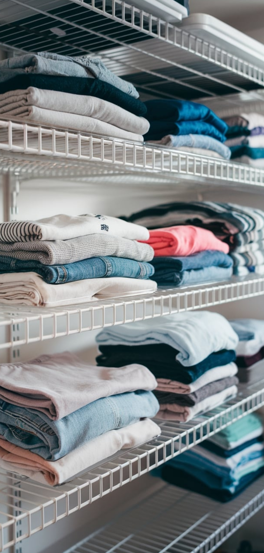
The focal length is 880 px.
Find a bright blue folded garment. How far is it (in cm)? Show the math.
Pixel: (183, 113)
Edges: (145, 104), (226, 123)
Apparent size = √((226 − 145)² + (123 − 104)²) = 83 px
Physical size ≈ 20.9 cm
Distance from the camera = focal length × physical size / apparent size = 880 × 20.9 / 83 = 221.6 cm
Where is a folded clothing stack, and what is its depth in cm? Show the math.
Pixel: (178, 360)
Edges: (98, 333), (237, 379)
Apparent size = √((237 − 98)² + (379 − 333)²) = 146 px
Physical size ≈ 37.6 cm
Distance from the camera = focal length × physical size / apparent size = 880 × 37.6 / 146 = 226.6 cm
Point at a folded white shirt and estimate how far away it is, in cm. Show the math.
Pixel: (177, 335)
Edges: (98, 334), (237, 336)
Apparent size = √((237 − 98)² + (336 − 334)²) = 139 px
Physical size ≈ 36.0 cm
Distance from the camera = focal length × physical size / apparent size = 880 × 36.0 / 139 = 227.9 cm
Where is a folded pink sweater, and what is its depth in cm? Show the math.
Pixel: (183, 240)
Edges: (145, 240), (227, 244)
Apparent size = √((227 − 145)² + (244 − 240)²) = 82 px
Physical size ≈ 21.1 cm
Distance from the camera = focal length × physical size / apparent size = 880 × 21.1 / 82 = 226.4 cm
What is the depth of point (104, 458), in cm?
185.0
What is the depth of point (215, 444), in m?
2.518
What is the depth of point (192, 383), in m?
2.215
